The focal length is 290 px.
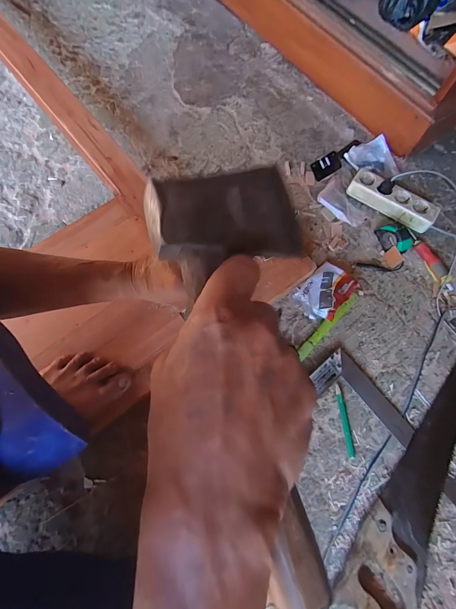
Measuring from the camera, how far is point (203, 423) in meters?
0.132

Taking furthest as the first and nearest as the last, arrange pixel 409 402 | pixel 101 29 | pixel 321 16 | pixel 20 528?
pixel 101 29 > pixel 321 16 > pixel 409 402 > pixel 20 528

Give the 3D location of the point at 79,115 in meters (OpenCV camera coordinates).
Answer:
(-0.318, -0.404, 0.623)

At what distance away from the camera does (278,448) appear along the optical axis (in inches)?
5.55

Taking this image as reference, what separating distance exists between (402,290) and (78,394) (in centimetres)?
66.1

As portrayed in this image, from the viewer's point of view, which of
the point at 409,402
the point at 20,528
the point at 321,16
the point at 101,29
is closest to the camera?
the point at 20,528

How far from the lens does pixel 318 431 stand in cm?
54.1

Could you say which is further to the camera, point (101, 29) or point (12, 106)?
point (101, 29)

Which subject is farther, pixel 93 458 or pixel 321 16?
pixel 321 16

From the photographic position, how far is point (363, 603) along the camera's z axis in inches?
17.16

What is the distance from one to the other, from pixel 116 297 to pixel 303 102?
0.806 m

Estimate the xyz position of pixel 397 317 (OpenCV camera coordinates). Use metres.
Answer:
(0.358, 0.027, 0.614)

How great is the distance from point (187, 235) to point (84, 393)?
35.7 cm

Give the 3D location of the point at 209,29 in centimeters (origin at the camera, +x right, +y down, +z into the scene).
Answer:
(-5.6, -83.2, 88.2)

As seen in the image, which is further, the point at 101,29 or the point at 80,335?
the point at 101,29

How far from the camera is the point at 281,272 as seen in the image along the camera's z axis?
0.567 metres

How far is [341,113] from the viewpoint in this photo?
79.0 cm

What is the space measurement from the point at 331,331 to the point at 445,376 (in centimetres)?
23.7

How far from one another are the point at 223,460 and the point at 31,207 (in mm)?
767

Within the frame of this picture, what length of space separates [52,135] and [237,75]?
536 millimetres

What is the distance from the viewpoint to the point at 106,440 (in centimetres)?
52.8

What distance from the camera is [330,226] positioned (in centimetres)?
67.2

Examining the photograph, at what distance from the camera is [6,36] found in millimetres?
682
